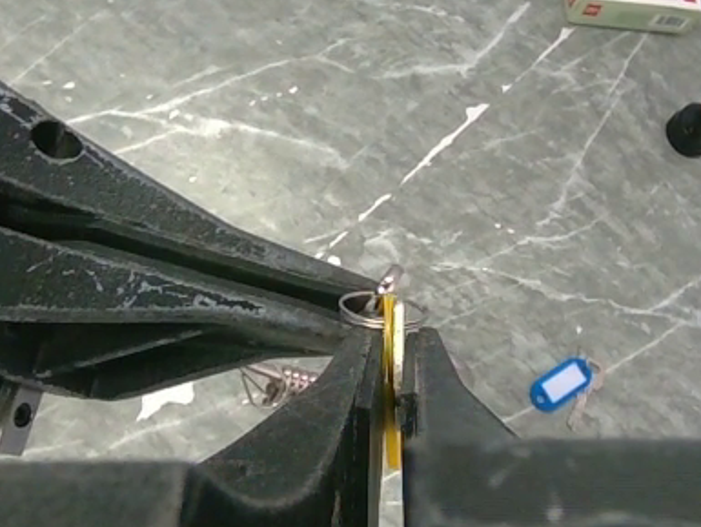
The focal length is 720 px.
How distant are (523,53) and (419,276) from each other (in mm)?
212

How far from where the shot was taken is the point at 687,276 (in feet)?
1.71

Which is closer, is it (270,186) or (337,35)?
(270,186)

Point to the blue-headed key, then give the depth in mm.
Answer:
(563, 385), 471 mm

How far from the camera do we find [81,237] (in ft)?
0.50

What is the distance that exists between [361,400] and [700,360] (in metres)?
0.47

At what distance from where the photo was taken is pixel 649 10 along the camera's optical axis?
0.56 meters

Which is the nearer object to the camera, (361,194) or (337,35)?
(361,194)

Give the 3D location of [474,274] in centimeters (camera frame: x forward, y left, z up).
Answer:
(49.0, -8.6, -0.8)

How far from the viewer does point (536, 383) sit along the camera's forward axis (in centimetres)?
47.0

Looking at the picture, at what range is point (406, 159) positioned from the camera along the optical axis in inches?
20.03

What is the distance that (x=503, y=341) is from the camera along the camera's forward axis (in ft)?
1.57

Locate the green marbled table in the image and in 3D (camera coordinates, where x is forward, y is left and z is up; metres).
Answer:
[199,39], at (0.511, 0.105, 0.156)

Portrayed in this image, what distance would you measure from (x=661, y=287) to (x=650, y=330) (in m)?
0.04

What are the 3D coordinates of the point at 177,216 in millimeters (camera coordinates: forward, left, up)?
(156, 36, 10)

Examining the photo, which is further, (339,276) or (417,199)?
(417,199)

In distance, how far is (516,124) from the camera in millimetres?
536

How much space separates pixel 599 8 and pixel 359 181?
0.833 ft

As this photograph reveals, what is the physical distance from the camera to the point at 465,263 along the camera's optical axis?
49.1 cm
